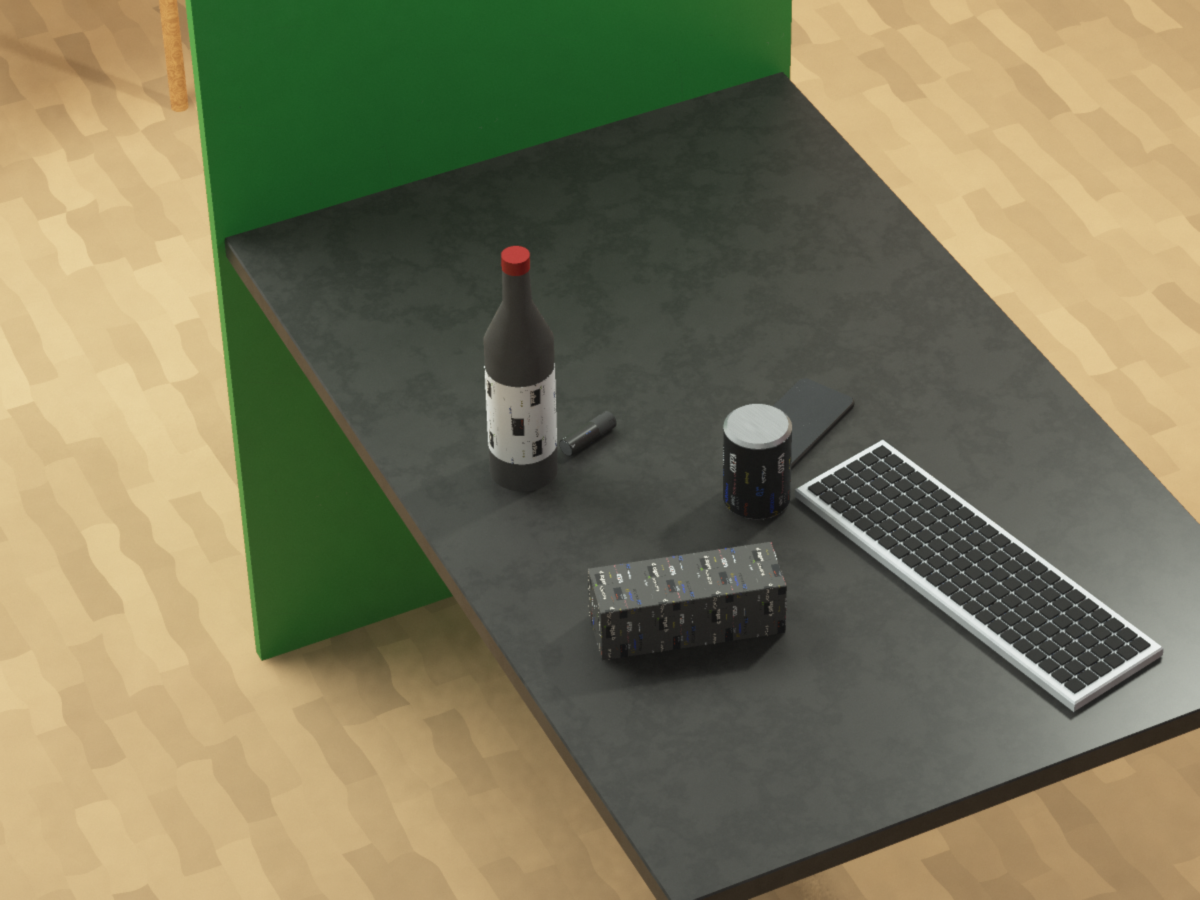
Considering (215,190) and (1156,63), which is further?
(1156,63)

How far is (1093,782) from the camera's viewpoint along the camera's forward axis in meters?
4.60

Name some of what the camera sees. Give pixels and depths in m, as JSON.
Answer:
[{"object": "bottle", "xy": [520, 384], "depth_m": 3.872}, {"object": "can", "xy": [757, 461], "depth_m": 3.871}]

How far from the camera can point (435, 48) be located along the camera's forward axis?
430.0cm

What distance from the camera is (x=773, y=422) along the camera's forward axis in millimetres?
3886

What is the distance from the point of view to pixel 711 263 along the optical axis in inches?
168.37

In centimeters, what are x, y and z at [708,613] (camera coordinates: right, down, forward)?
(11.3, 17.1, 375.5)

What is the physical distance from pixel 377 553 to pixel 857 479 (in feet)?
3.28

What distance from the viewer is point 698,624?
12.344ft

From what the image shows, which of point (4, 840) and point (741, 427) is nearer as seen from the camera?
point (741, 427)

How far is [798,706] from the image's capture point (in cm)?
371.4

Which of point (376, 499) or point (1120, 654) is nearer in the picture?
point (1120, 654)

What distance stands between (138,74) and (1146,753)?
2.12 m

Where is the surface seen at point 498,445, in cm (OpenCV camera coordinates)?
(-11.1, -0.5, 394.2)

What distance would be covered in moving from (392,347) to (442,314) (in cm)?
8.2

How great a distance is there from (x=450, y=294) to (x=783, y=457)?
55.1 cm

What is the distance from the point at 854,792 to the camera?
11.877 ft

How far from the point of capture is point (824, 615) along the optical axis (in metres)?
3.82
